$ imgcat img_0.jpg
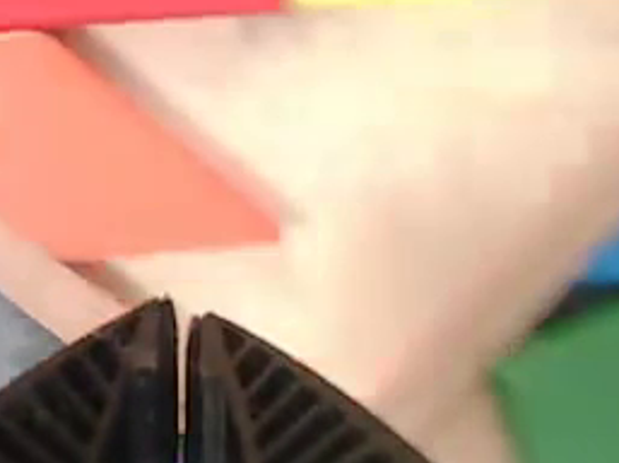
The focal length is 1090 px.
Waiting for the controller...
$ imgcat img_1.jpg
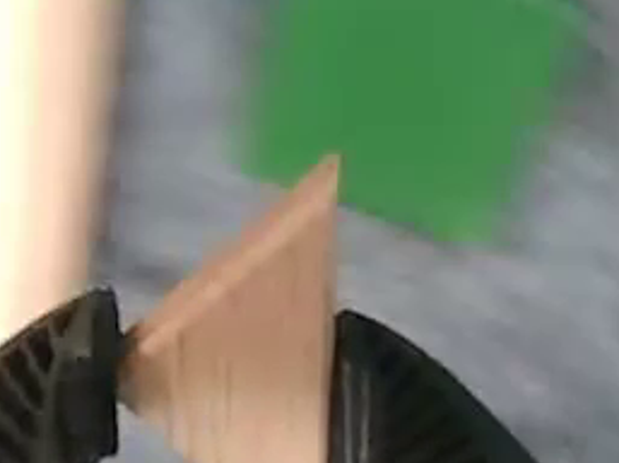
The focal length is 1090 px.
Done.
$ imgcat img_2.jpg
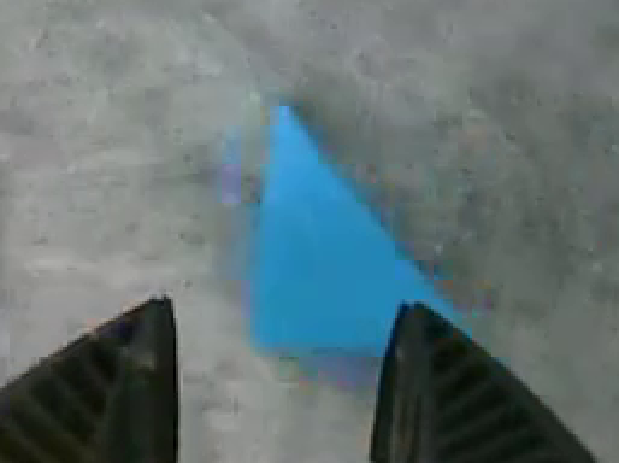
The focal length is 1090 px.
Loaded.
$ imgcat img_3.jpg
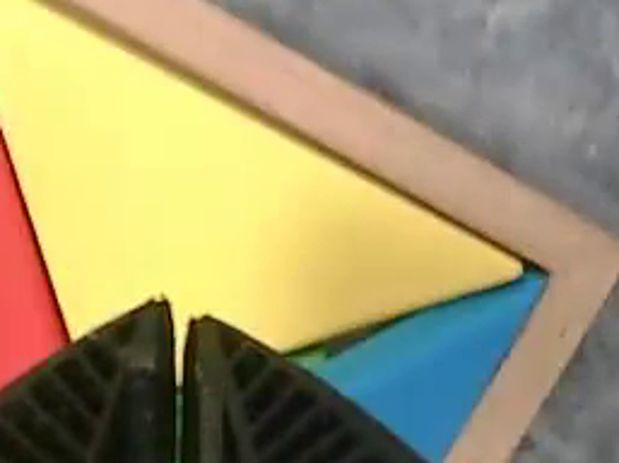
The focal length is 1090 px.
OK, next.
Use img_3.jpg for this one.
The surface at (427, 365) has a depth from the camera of 17.4 cm.
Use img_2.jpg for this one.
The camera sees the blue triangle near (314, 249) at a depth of 16.0 cm.
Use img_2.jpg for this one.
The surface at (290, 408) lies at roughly 16.7 cm from the camera.
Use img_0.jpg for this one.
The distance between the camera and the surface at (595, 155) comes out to 18.4 cm.
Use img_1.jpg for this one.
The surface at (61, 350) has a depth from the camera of 10.9 cm.
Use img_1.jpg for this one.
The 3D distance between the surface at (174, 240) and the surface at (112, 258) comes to 1.0 cm.
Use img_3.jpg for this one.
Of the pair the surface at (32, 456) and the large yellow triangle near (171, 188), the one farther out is the large yellow triangle near (171, 188).
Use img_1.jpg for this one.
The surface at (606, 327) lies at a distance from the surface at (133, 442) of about 7.3 cm.
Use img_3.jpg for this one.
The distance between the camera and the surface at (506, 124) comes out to 17.5 cm.
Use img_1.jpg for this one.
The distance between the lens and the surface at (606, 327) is 16.3 cm.
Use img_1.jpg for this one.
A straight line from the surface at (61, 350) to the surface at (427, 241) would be 6.4 cm long.
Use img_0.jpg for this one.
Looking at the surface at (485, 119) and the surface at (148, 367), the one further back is the surface at (485, 119).
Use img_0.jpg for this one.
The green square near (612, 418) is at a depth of 18.5 cm.
